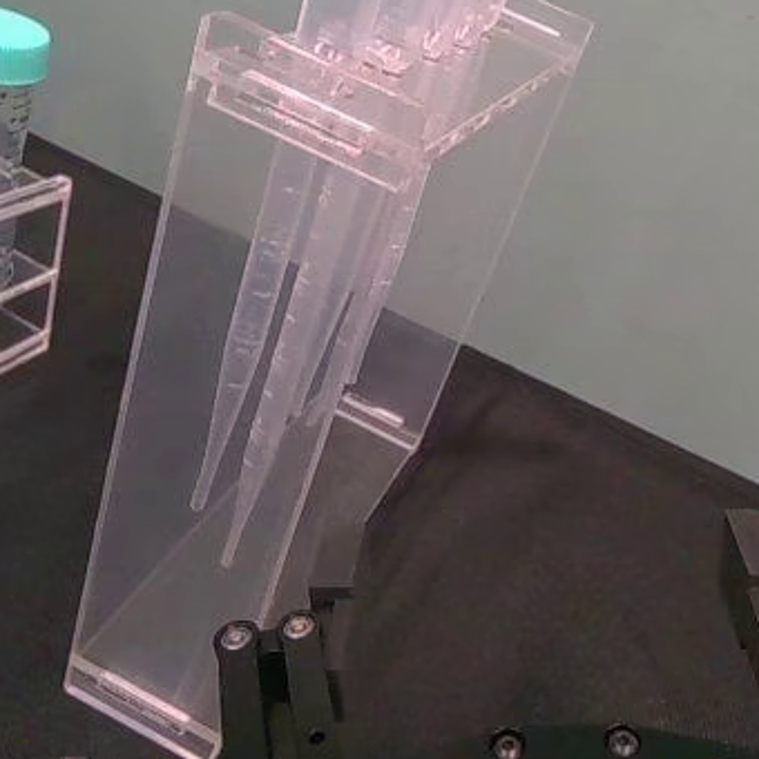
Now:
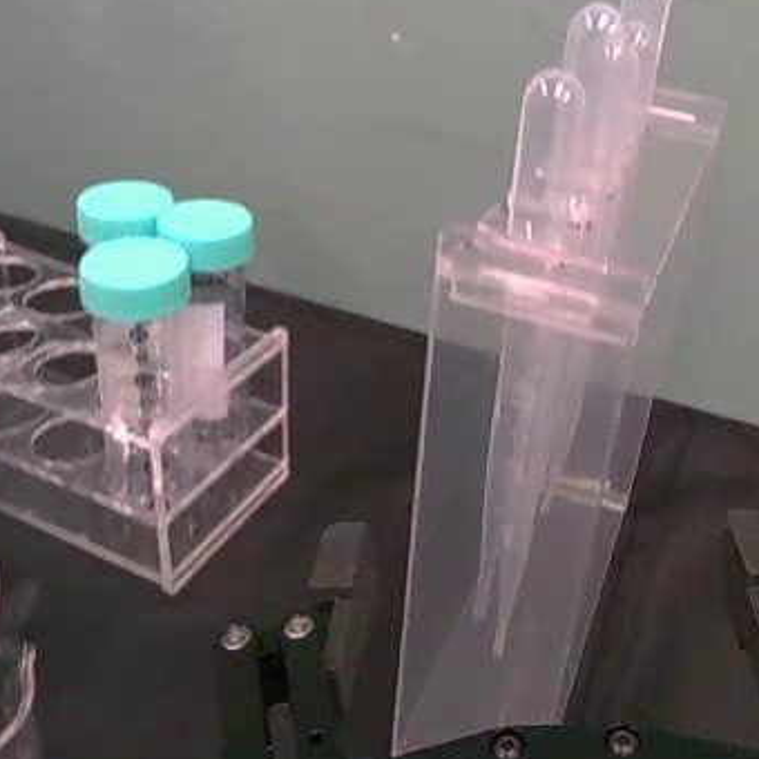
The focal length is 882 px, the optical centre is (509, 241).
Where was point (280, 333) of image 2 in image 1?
[62, 182]
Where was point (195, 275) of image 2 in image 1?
out of view
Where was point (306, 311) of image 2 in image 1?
[121, 190]
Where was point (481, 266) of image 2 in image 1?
[250, 72]
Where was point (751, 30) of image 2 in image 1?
[655, 20]
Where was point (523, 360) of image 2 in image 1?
[286, 201]
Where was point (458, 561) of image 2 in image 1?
[177, 435]
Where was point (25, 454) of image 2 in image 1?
out of view
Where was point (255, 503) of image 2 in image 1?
out of view
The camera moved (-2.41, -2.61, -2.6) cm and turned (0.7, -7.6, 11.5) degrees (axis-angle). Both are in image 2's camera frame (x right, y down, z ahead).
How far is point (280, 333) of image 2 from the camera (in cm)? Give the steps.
In image 1: (62, 182)
Lens distortion: small
Without the rotation = (62, 182) rotated by (-0.7, 7.6, -11.5) degrees = (198, 270)
Disparity in x = 198 - 280 = -82 px
Pixels from centre = 198 - 509 = -311 px
Depth = (focal length · move right - pixels from centre · move ahead) / disparity = (882 · (-2.41) - (-311) · (-2.6)) / (-82) = (-2125.62 - 808.6) / (-82) = -2934.22 / (-82) = 35.8 cm
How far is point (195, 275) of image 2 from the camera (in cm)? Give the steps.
In image 1: out of view, so can't triangulate
Depth by eye ≈ 31.6 cm
